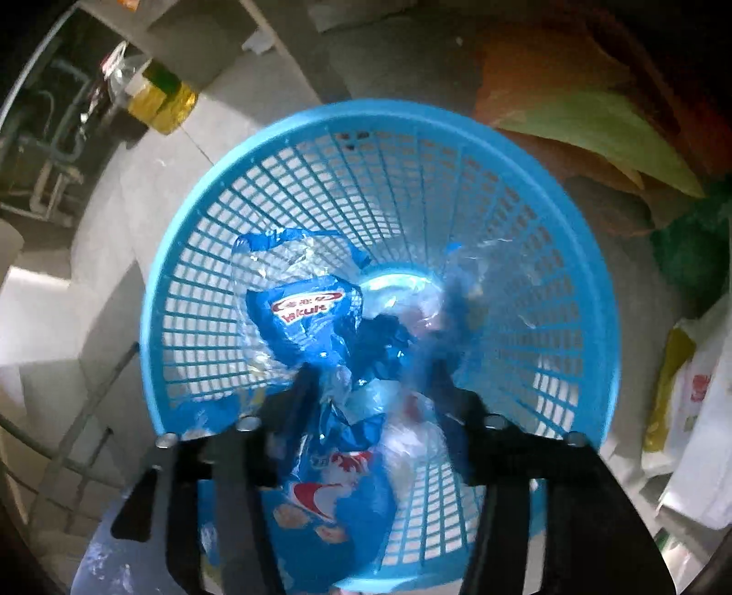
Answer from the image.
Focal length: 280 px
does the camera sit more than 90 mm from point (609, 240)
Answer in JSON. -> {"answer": true}
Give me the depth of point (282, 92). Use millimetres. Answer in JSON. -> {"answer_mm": 412}
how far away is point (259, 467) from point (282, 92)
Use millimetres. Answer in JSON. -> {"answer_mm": 588}
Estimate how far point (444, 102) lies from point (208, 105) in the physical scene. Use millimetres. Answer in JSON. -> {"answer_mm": 573}
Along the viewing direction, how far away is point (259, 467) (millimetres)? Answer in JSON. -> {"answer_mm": 57}
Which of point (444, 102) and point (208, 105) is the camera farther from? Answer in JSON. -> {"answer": "point (208, 105)"}
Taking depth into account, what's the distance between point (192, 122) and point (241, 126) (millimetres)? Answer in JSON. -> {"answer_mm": 229}
